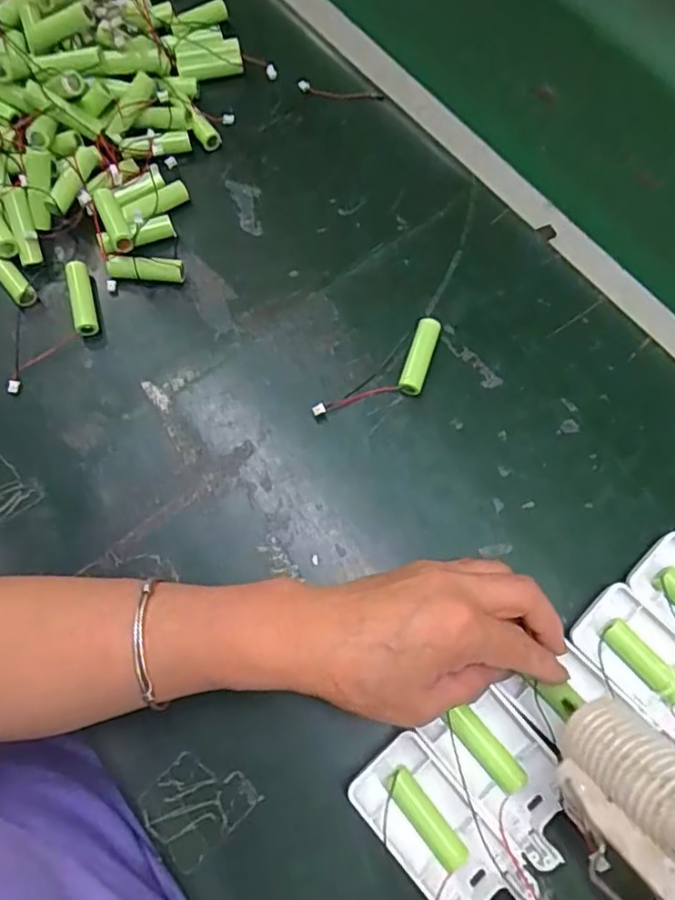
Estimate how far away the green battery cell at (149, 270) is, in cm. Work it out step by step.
Opposite edges: (105, 266), (184, 272)
Actual size ≈ 5.1 cm
Apparent size = sqrt((184 - 105)^2 + (272 - 266)^2) = 79 px
Focal length ≈ 610 px
Distance from the camera = focal length * actual size / apparent size = 610 * 5.1 / 79 = 39.4 cm
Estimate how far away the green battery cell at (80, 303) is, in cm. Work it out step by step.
Opposite edges: (74, 260), (89, 337)
Actual size ≈ 5.0 cm
Apparent size = sqrt((89 - 74)^2 + (337 - 260)^2) = 78 px
Distance from the camera = focal length * actual size / apparent size = 610 * 5.0 / 78 = 39.1 cm
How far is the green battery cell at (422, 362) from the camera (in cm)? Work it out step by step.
Opposite edges: (432, 318), (407, 395)
Actual size ≈ 5.1 cm
Apparent size = sqrt((432 - 407)^2 + (395 - 318)^2) = 81 px
Distance from the camera = focal length * actual size / apparent size = 610 * 5.1 / 81 = 38.4 cm
